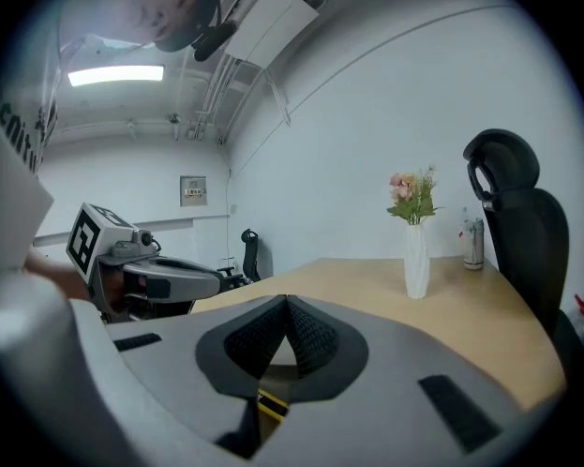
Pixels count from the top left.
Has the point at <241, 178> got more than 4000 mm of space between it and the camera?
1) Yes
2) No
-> 2
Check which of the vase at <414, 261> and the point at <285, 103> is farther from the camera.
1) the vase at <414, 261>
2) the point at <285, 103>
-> 2
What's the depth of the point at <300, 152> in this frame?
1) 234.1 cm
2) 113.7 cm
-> 2
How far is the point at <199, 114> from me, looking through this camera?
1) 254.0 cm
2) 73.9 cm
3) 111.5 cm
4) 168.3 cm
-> 4
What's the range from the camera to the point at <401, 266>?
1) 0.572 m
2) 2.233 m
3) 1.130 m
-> 1
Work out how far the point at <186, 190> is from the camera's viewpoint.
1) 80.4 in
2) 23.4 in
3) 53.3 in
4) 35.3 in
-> 1
